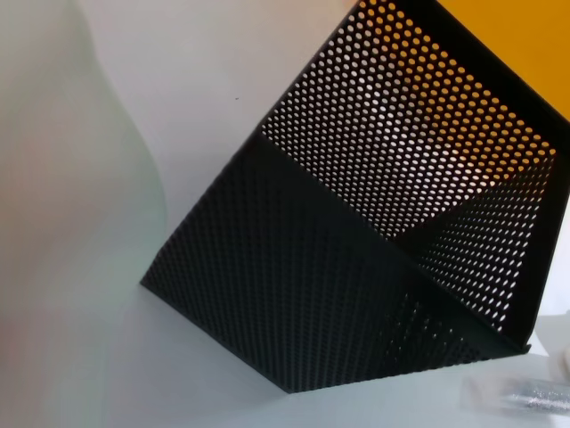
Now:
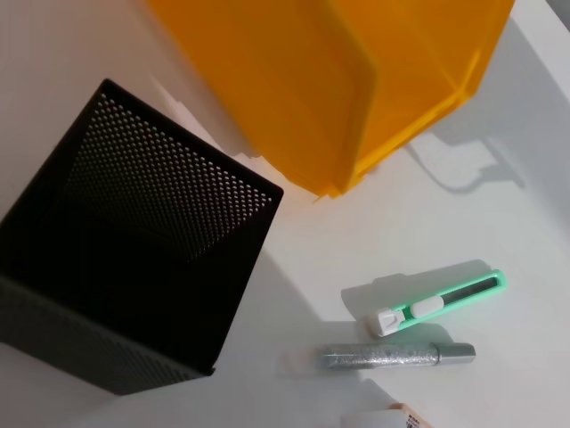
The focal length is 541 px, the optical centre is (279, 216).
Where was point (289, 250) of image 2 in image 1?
hidden
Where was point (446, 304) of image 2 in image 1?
out of view
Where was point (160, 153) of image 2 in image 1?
[415, 83]
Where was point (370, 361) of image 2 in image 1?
out of view
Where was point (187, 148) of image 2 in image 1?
[461, 72]
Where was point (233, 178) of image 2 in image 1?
[509, 120]
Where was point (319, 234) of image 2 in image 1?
hidden
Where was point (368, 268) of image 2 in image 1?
[562, 295]
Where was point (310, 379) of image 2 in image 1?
[500, 416]
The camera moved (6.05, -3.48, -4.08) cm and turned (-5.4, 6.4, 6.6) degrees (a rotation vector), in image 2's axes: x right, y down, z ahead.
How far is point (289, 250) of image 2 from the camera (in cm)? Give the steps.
In image 1: hidden, so can't triangulate
Estimated depth ≈ 32.0 cm
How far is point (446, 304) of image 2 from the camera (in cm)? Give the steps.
In image 1: out of view, so can't triangulate
Estimated depth ≈ 35.0 cm
